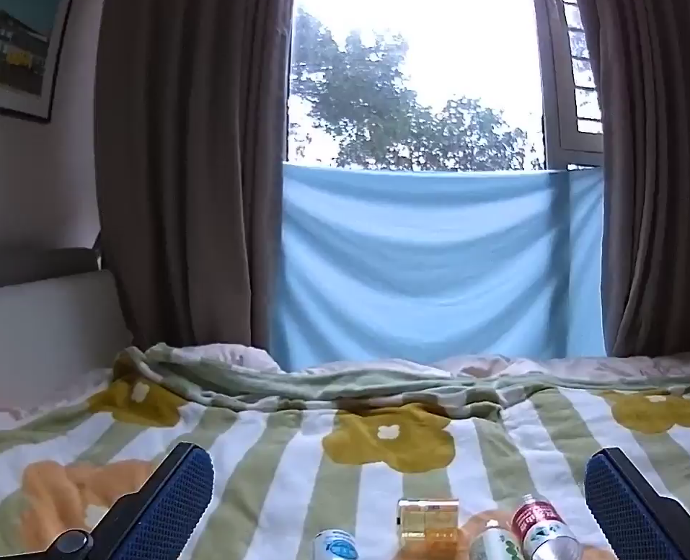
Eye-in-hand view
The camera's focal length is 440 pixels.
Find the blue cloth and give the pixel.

(438, 261)

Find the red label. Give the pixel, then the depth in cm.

(546, 535), 41.2 centimetres

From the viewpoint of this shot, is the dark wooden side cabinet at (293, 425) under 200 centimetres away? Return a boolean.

dark wooden side cabinet not found

